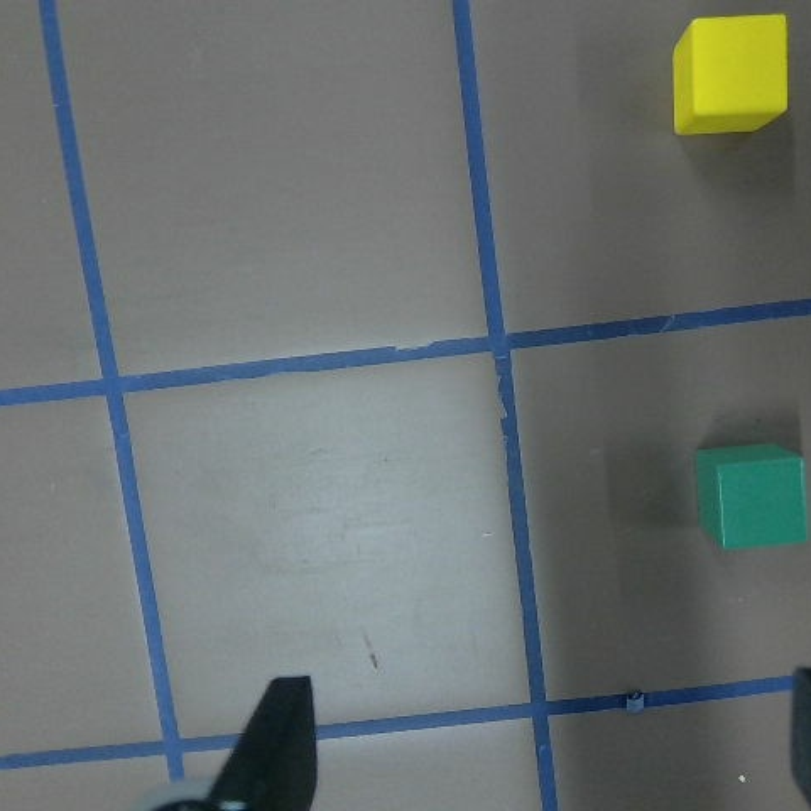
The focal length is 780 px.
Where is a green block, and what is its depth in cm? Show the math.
Pixel: (749, 482)
Opposite edges: (700, 499), (804, 492)
Apparent size = sqrt((804 - 700)**2 + (499 - 492)**2) = 104 px
Physical size ~ 5.9 cm
Distance from the camera = focal length * physical size / apparent size = 780 * 5.9 / 104 = 44.2 cm
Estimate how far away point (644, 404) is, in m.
0.482
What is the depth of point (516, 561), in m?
0.496
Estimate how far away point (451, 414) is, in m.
0.484
